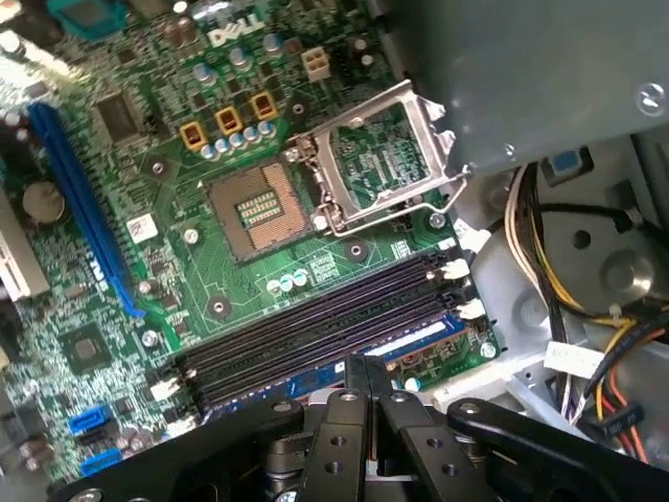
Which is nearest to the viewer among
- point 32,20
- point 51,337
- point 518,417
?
point 518,417

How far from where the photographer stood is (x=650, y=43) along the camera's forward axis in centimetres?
7.4

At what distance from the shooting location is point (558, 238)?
21.9 centimetres

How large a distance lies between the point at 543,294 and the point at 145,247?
20.4 centimetres

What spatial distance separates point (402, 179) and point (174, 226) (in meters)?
0.116

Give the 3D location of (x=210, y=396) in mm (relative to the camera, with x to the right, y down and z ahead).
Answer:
(-63, 71, 207)

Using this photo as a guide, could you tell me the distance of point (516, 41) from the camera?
0.111m

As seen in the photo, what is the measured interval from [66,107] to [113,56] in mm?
34

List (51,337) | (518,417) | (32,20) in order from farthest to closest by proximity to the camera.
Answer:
1. (51,337)
2. (32,20)
3. (518,417)

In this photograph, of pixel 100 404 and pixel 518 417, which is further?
pixel 100 404

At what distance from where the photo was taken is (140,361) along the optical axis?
211 millimetres

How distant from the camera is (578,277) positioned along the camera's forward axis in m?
0.221

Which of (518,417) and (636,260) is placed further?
(636,260)

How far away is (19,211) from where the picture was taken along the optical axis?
7.92 inches

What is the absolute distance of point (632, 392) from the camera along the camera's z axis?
194 millimetres

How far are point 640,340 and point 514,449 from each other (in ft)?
0.369

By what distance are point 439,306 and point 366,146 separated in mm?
87

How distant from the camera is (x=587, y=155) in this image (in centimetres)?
21.6

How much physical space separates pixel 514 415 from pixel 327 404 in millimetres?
49

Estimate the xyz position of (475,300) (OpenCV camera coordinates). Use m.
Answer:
(0.066, 0.021, 0.194)

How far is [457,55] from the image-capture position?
14.9 cm

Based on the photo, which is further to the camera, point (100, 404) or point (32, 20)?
point (100, 404)

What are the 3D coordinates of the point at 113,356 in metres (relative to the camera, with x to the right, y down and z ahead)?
(-0.114, 0.051, 0.210)
